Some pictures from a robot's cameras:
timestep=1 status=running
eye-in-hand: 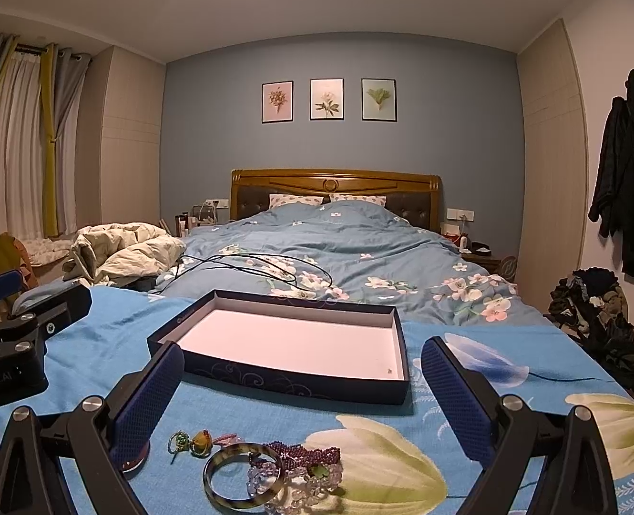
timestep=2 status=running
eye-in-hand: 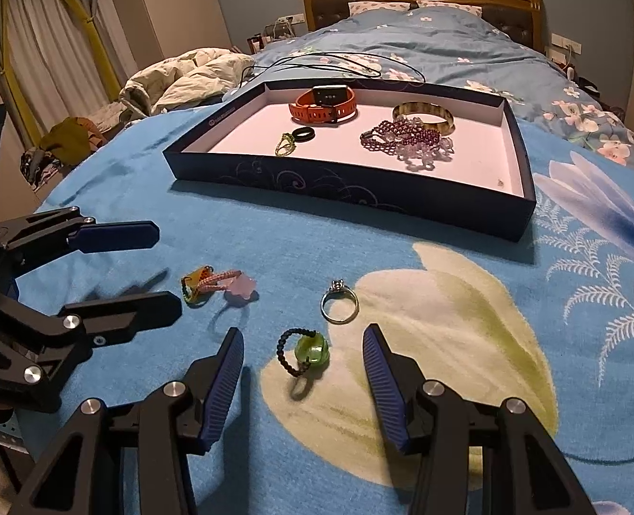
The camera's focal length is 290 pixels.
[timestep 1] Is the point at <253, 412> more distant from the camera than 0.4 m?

no

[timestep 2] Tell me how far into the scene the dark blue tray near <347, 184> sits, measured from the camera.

0.18 m

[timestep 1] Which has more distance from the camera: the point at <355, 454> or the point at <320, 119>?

the point at <320, 119>

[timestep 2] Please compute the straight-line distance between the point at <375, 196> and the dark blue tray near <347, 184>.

0.02 m

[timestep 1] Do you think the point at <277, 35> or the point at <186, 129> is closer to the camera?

the point at <277, 35>

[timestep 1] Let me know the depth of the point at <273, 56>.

2.28 m

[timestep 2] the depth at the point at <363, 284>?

0.15 m

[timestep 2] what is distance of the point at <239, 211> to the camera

0.21 m

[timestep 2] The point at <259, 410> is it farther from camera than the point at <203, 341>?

no

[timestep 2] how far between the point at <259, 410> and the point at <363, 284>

0.08 m

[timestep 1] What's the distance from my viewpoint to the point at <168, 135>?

2.65 m

